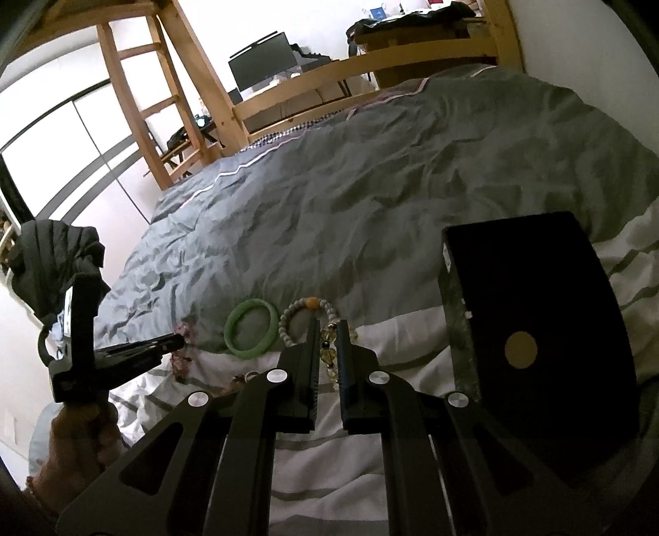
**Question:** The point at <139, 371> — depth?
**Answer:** About 6.2 in.

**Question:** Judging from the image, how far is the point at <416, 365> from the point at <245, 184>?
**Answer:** About 20.4 in.

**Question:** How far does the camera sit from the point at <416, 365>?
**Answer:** About 7.1 in.

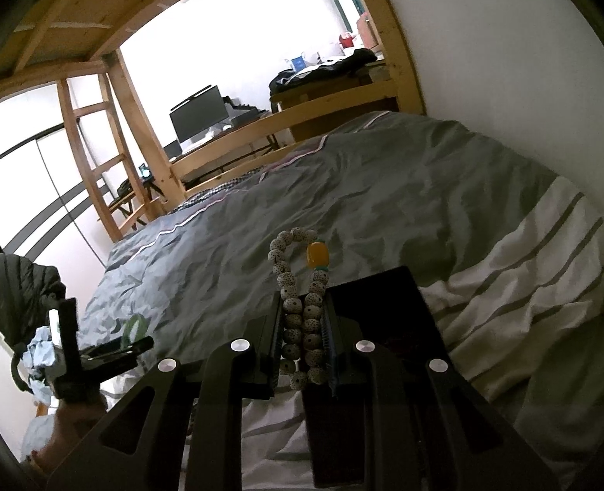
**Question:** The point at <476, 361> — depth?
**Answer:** About 6.4 in.

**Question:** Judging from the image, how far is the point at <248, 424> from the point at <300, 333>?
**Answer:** About 7.9 in.

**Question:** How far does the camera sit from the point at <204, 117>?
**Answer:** About 67.0 in.

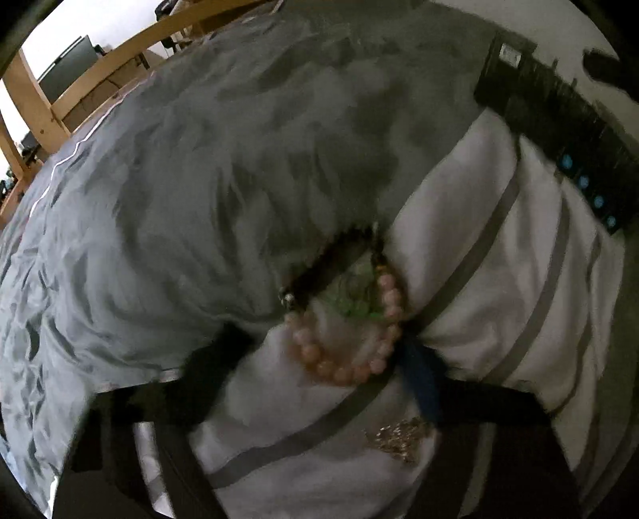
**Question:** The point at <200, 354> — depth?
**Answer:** About 3.5 in.

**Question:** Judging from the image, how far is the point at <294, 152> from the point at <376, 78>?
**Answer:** About 5.0 in.

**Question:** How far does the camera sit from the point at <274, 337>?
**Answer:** About 4.1 in.

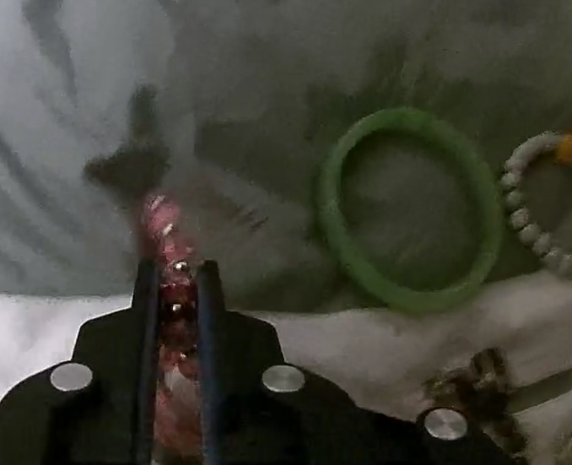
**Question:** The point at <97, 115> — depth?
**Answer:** About 6.0 in.

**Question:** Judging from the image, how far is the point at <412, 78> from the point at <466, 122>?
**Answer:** About 1.1 in.

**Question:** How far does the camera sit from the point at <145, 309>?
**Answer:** About 3.9 in.

